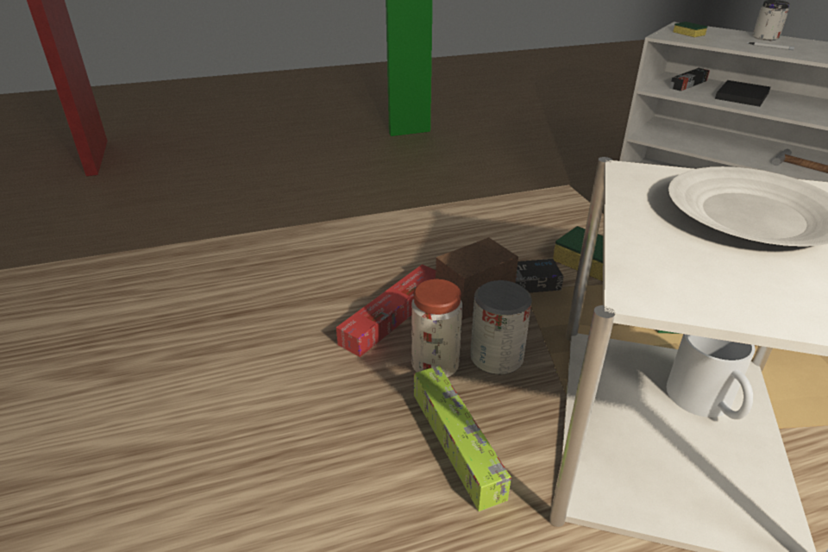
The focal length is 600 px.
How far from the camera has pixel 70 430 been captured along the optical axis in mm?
732

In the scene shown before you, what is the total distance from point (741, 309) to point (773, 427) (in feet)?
1.113

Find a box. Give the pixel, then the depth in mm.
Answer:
(476, 269), 883 mm

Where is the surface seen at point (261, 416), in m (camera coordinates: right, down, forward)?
(-0.191, 0.176, 0.751)

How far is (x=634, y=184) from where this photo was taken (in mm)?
662

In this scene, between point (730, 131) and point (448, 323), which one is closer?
point (448, 323)

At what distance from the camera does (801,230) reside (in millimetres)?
570

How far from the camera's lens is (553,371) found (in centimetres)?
81.8

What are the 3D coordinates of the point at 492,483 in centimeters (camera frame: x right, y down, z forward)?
(8.1, 21.5, 62.1)

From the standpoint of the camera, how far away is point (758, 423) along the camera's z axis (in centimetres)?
72.7

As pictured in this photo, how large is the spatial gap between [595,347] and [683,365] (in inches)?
12.02

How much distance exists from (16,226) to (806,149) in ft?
10.845

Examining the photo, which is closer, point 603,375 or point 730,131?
point 603,375

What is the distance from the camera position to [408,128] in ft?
12.085

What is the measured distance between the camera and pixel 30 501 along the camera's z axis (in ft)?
2.135

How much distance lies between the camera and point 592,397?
0.517 metres

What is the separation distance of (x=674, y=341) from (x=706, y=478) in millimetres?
248

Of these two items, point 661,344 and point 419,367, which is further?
point 661,344
